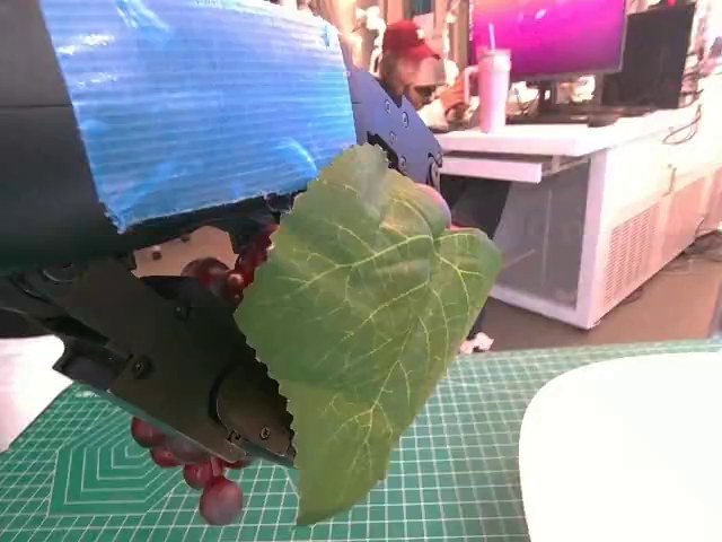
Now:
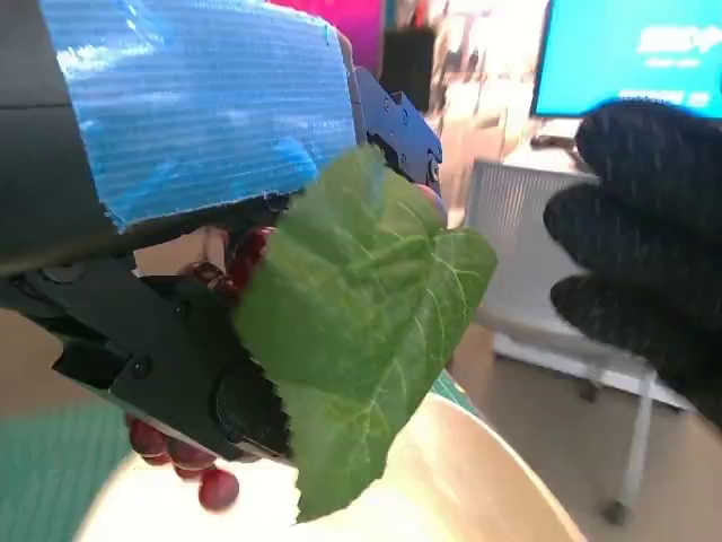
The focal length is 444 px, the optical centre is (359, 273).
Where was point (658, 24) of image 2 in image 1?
out of view
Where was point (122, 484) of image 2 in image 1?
[530, 426]
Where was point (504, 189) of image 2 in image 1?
out of view
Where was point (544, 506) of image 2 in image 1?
out of view
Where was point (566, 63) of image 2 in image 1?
out of view
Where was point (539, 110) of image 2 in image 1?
out of view
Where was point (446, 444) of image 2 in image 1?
out of view
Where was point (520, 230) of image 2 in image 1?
out of view
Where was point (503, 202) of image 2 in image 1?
out of view
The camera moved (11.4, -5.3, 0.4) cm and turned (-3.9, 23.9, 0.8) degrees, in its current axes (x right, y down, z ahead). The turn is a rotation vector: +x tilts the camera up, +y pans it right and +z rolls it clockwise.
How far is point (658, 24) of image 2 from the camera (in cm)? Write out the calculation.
Same point in image 1: out of view, so can't triangulate
Depth by eye ≈ 96.6 cm
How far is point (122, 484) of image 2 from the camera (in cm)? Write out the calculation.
Same point in image 1: (530, 426)
Lens distortion: small
With the camera's turn undone = (530, 426) rotated by (3.9, -23.9, -0.8) degrees = (337, 383)
Shift in x = 337 - 122 = 215 px
Pixels from centre = 337 - 359 = -22 px
Depth = (focal length * move right - pixels from centre * move ahead) / shift = (444 * 11.4 - (-22) * 0.4) / 215 = (5061.6 - (-8.8)) / 215 = 5070.4 / 215 = 23.6 cm
